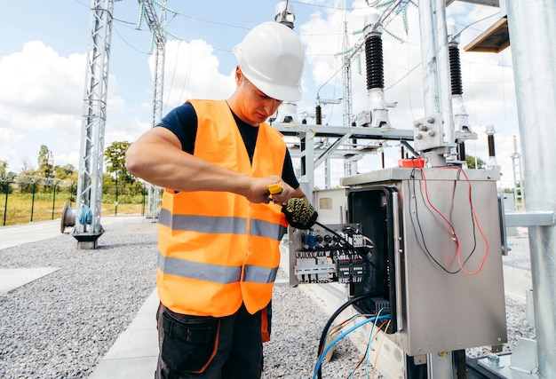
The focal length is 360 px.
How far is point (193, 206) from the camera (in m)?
1.176
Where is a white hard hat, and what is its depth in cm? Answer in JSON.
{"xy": [273, 60], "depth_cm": 128.3}
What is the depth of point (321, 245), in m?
1.537
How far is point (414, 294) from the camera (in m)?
1.381
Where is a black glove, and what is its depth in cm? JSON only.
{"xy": [299, 213], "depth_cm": 125.3}
